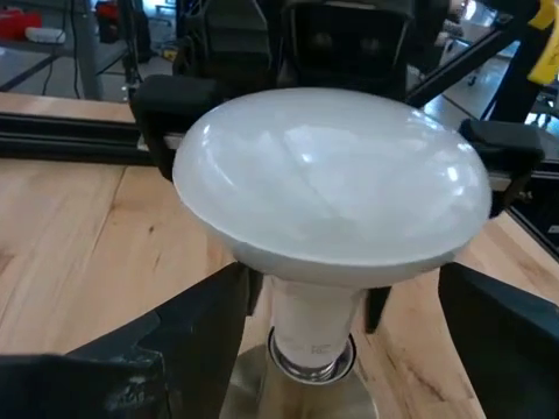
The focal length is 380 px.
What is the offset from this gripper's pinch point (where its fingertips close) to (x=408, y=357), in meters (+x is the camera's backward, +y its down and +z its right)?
(-0.150, 0.085, 0.071)

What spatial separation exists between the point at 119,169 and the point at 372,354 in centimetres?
32.7

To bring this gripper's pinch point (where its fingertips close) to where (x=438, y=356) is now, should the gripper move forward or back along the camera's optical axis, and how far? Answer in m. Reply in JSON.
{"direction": "forward", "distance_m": 0.153}

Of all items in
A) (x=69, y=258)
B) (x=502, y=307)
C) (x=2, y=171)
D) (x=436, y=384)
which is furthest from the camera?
(x=2, y=171)

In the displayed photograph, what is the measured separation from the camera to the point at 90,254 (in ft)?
1.031

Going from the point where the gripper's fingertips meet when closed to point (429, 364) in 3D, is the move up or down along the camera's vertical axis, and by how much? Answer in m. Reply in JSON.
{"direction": "down", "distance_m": 0.090}

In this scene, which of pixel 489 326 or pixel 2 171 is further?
pixel 2 171

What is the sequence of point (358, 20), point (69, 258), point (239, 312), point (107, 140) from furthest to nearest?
point (107, 140) > point (69, 258) > point (358, 20) > point (239, 312)

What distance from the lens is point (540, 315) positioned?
6.7 centimetres

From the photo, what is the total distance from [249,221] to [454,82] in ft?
1.359

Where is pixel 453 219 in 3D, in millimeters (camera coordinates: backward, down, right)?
(-87, 2, 42)

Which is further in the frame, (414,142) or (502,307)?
(414,142)

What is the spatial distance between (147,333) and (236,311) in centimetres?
3.1

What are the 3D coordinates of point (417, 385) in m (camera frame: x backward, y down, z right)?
(-0.240, 0.117, 0.092)

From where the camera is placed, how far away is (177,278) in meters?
0.301

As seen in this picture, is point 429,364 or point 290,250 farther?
point 429,364

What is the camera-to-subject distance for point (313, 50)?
0.503ft

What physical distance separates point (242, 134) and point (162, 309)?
0.157 feet

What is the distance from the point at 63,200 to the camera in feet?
1.216

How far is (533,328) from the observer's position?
0.211 ft

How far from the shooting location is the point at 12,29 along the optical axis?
2.005m

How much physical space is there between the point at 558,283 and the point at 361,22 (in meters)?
0.347

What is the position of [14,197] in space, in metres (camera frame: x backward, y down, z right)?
(-0.366, -0.011, -0.240)

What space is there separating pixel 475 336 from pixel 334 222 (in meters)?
0.043

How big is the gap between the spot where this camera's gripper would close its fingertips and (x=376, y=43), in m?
0.096

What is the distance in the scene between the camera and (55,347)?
0.243 meters

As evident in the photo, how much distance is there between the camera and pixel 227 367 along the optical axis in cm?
8.9
